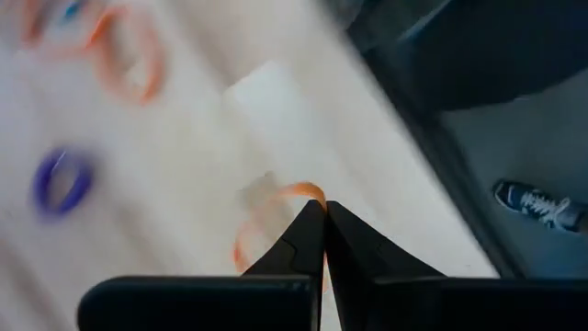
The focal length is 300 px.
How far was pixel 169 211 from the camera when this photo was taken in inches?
9.24

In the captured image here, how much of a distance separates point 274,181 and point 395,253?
6.59 inches

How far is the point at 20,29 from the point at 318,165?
0.257 m

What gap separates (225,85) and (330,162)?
0.327 feet

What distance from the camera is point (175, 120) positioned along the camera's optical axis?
0.758 ft

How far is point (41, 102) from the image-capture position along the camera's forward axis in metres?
0.235

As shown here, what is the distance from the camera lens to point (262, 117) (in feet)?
0.749

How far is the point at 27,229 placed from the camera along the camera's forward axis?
9.45 inches

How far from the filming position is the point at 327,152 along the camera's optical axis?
227 millimetres

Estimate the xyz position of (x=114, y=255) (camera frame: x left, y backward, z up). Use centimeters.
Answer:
(14.7, -23.8, -7.0)

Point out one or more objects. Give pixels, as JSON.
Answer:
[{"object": "orange rubber band", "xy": [275, 199]}]

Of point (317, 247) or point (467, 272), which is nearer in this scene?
point (317, 247)

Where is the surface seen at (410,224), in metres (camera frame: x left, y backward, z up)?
(-0.087, -0.227, -0.043)

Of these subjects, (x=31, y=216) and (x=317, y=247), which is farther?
(x=31, y=216)

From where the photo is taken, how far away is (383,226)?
228 mm

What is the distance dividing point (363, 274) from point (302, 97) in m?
0.181

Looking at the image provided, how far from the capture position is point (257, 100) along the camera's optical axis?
0.748ft
